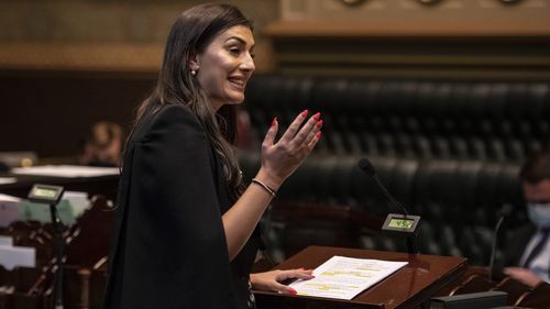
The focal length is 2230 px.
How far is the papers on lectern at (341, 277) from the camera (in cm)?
564.8
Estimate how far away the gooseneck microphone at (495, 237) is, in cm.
800.8
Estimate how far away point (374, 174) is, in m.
6.148
